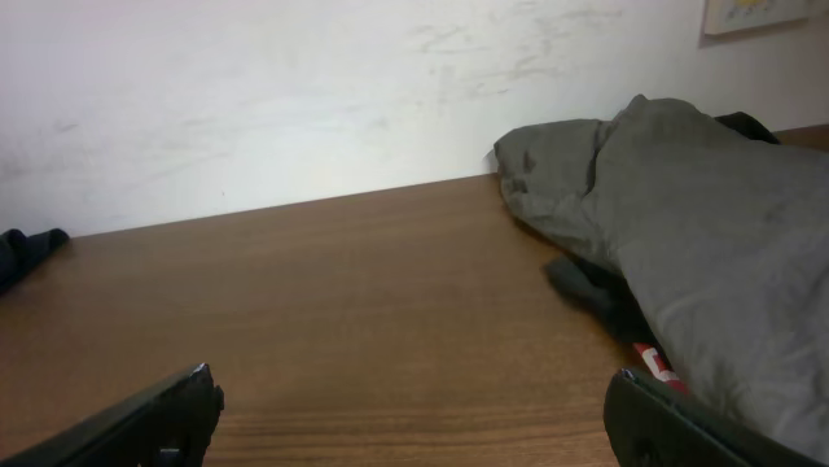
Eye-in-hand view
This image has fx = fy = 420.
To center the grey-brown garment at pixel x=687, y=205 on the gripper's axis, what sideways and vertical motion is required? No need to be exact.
23 centimetres to the right, then 6 centimetres down
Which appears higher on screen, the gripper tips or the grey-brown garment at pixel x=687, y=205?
the grey-brown garment at pixel x=687, y=205
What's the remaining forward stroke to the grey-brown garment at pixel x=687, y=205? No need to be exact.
about 26 centimetres
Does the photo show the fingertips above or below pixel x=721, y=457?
above
